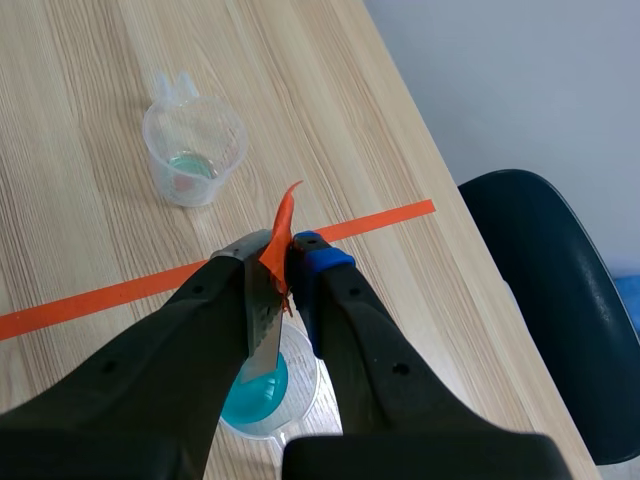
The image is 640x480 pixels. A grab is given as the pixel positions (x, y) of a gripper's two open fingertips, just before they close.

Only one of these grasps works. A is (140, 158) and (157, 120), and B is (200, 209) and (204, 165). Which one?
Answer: B

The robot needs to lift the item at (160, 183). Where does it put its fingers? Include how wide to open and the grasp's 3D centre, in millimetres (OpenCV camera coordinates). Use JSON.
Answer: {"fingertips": [[129, 111], [181, 146]], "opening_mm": 58, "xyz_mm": [-166, -106, 378]}

